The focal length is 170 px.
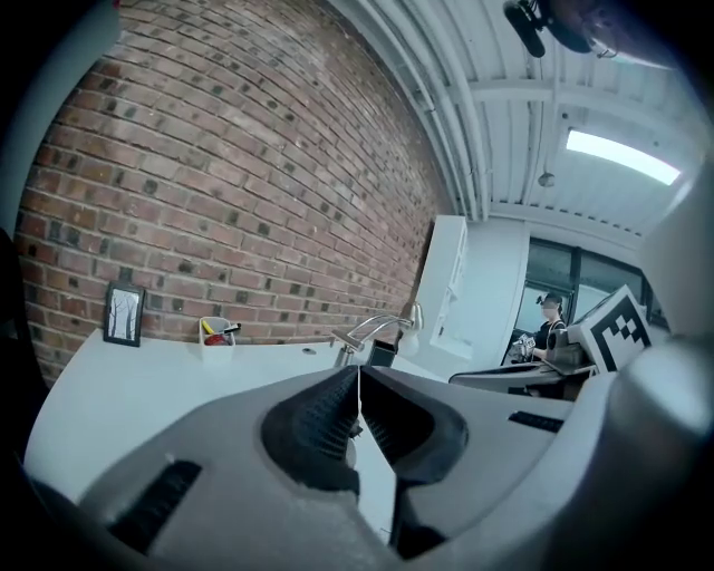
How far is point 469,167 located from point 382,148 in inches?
46.73

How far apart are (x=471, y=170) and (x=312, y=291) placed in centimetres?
198.8

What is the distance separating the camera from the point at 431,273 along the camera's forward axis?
1400mm

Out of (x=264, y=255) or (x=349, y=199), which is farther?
(x=349, y=199)

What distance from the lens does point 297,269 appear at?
0.621m

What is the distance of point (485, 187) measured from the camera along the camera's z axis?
1.466 m

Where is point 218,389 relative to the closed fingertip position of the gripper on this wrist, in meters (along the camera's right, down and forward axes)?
(-0.321, 0.185, 0.169)

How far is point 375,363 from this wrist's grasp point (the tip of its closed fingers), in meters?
0.543

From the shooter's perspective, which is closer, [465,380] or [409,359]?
[465,380]

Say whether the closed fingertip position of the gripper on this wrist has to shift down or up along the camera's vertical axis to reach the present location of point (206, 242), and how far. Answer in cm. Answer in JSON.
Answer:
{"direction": "up", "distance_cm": 17.1}

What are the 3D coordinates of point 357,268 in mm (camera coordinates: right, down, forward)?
(3, -84, 878)

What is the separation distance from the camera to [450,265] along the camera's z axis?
1.316m

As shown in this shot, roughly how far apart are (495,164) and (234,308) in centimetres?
270.7

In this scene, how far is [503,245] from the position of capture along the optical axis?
1980 millimetres

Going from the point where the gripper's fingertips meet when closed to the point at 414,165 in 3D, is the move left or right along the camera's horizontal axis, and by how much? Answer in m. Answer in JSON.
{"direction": "right", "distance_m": 0.426}

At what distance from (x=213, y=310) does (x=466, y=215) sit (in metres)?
2.933

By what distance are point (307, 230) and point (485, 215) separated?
254.7 cm

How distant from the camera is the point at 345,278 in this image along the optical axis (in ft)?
2.716

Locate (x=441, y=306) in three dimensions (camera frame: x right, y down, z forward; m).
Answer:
(0.697, 0.182, 1.306)

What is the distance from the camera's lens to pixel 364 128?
66.9 cm

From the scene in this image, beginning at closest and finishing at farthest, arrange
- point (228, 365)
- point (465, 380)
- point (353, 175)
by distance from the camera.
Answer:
point (465, 380) < point (228, 365) < point (353, 175)

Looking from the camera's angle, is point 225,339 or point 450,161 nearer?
point 225,339

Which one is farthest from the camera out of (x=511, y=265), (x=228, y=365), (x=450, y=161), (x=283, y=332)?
(x=511, y=265)

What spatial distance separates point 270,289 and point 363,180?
662 millimetres

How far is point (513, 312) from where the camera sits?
1784 mm

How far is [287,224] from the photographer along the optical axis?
0.549 meters

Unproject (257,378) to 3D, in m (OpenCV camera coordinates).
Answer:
(-0.266, 0.253, 0.378)
